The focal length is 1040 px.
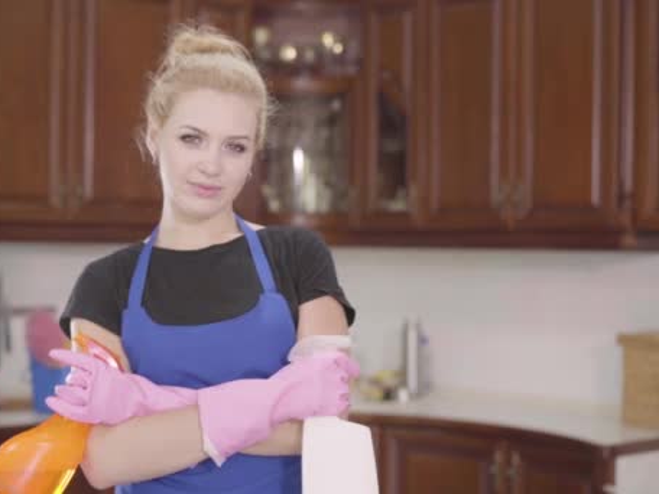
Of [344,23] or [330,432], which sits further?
[344,23]

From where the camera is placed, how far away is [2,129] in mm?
3073

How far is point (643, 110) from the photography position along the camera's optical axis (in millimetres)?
2821

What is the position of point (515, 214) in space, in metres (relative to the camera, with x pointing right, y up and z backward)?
(0.55, 0.10, -3.09)

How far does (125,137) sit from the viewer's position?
322cm

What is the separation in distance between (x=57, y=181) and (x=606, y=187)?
1609 mm

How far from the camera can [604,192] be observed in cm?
289

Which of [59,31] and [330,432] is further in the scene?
[59,31]

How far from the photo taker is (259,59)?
11.4 ft

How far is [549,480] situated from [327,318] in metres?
1.59

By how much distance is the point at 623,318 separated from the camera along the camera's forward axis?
3.21 metres

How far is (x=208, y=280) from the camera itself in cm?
140

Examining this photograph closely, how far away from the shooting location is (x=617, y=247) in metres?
2.90

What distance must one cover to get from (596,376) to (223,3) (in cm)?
167

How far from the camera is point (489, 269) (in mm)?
3544

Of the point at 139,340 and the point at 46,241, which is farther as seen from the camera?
the point at 46,241

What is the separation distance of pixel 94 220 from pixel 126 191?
136 millimetres

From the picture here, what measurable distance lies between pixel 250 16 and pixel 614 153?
1.26m

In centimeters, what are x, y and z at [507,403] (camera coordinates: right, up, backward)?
(56, -50, -332)

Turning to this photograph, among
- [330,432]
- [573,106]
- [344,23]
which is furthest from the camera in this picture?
[344,23]

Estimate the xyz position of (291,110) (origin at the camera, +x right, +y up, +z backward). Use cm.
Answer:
(-13, 46, -352)

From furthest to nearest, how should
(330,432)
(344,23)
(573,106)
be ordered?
(344,23)
(573,106)
(330,432)

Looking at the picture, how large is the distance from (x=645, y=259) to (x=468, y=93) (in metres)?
0.73
